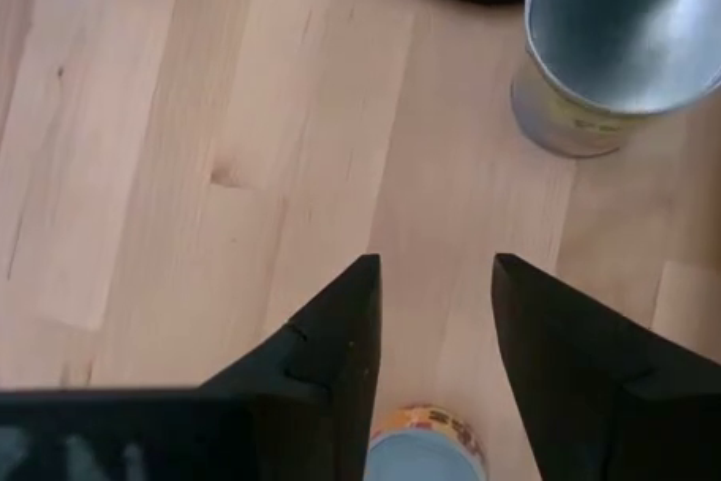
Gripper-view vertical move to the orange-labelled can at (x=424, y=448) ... Down.
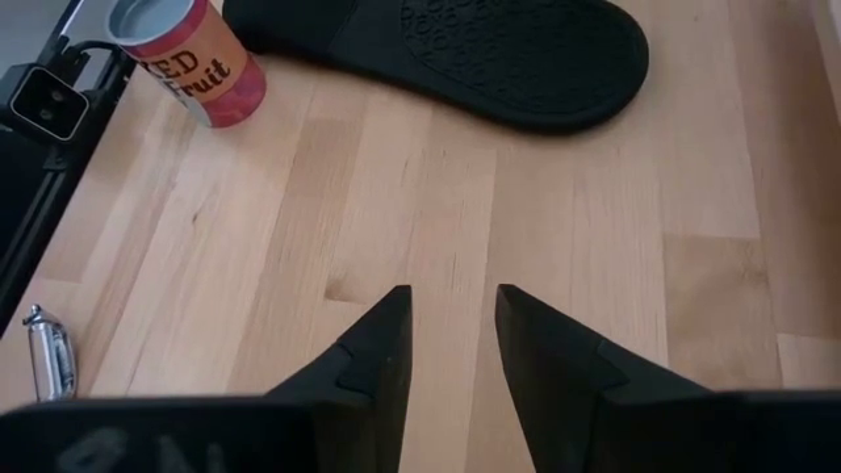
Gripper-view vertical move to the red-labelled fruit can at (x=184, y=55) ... Up.
